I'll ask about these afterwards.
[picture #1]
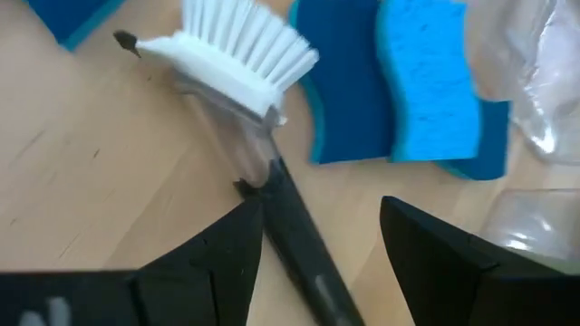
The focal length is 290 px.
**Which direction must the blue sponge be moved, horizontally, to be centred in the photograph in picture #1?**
Left

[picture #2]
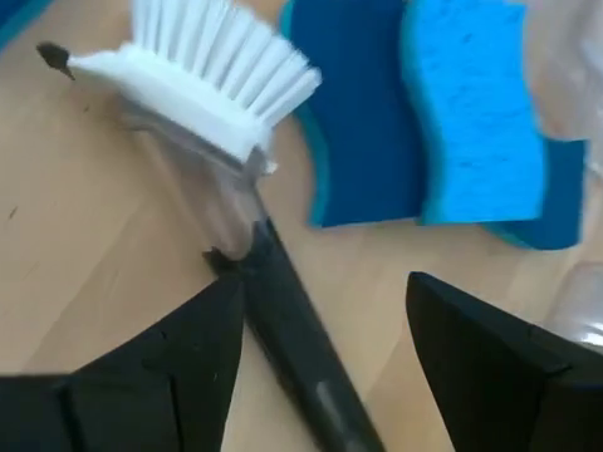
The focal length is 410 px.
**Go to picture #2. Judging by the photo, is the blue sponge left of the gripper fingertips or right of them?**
Right

